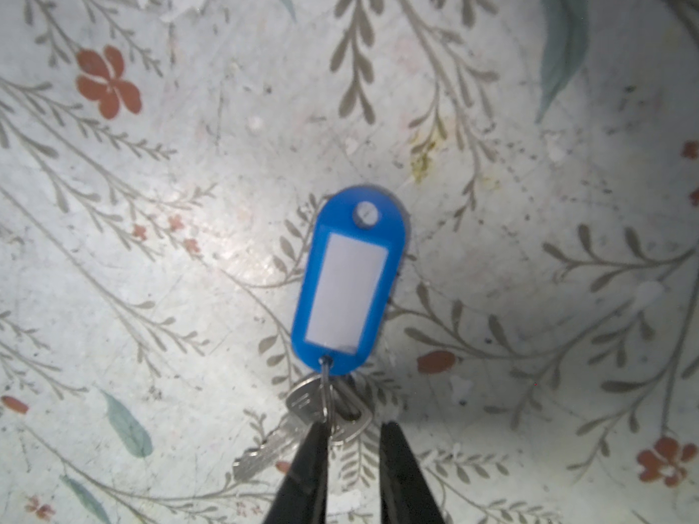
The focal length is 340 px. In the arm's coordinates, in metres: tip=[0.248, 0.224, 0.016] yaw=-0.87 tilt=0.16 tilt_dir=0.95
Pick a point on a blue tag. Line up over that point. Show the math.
Blue tag: pixel (349, 280)
Spot straight below the gripper: (352, 419)
Gap right in the picture ≈ -0.001 m
Gap up in the picture ≈ 0.044 m
Picture right, in the arm's axes = (cos(yaw), sin(yaw)) = (cos(-0.87), sin(-0.87)) = (0.645, -0.764)
Picture up, in the arm's axes = (-sin(yaw), cos(yaw)) = (0.764, 0.645)
Move = gap right × picture right + gap up × picture up = -0.001 × (0.645, -0.764) + 0.044 × (0.764, 0.645) = (0.033, 0.029) m
Target = tip + move = (0.248, 0.224) + (0.033, 0.029) = (0.281, 0.253) m
Length of the move = √(0.033² + 0.029²) = 0.044 m
Lined up before moving (within 0.02 m)? 0.044 ≥ 0.02, so no
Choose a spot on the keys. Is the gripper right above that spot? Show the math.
Keys: pixel (275, 443)
Spot straight below the gripper: (352, 419)
Gap right in the picture ≈ -0.025 m
Gap up in the picture ≈ -0.011 m
Picture right, in the arm's axes = (cos(yaw), sin(yaw)) = (cos(-0.87), sin(-0.87)) = (0.645, -0.764)
Picture up, in the arm's axes = (-sin(yaw), cos(yaw)) = (0.764, 0.645)
Move = gap right × picture right + gap up × picture up = -0.025 × (0.645, -0.764) + (-0.011) × (0.764, 0.645) = (-0.025, 0.012) m
Target = tip + move = (0.248, 0.224) + (-0.025, 0.012) = (0.223, 0.236) m
Length of the move = √((-0.025)² + 0.012²) = 0.028 m
Lined up (within 0.02 m)? 0.028 ≥ 0.02, so no
